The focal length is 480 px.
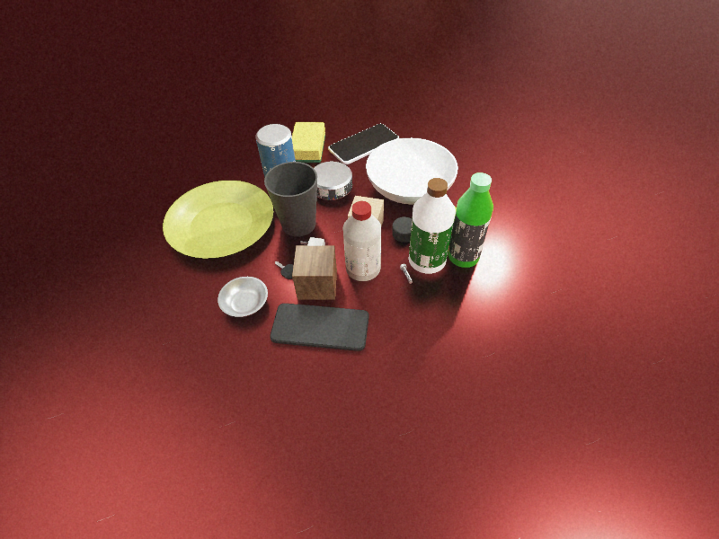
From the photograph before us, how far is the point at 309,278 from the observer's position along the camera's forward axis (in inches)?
29.51

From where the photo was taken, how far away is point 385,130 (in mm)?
1070

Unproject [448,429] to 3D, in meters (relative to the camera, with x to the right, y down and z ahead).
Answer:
(0.123, 0.220, 0.652)

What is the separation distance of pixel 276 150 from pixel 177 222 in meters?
0.231

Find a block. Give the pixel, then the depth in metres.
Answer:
[315,272], 0.748 metres

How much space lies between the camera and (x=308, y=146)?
3.277 feet

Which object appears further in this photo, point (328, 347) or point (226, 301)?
point (226, 301)

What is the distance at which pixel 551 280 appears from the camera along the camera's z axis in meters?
0.807

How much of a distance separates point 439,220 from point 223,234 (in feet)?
1.338

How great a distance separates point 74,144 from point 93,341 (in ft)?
1.847

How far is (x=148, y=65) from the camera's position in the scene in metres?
1.295

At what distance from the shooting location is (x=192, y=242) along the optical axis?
34.34 inches

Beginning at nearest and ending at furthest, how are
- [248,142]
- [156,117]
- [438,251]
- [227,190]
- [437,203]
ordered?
[437,203] < [438,251] < [227,190] < [248,142] < [156,117]

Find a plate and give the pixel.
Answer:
[217,219]

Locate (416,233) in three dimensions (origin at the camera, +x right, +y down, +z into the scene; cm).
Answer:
(9.2, -5.8, 76.3)

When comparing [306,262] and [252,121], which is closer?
[306,262]

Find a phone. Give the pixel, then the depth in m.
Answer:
(320,326), 0.751 m

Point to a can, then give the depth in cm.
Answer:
[333, 181], 92.7 cm

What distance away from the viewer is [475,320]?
76.1 centimetres

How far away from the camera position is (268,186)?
824 mm

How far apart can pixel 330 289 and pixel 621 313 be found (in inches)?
18.50
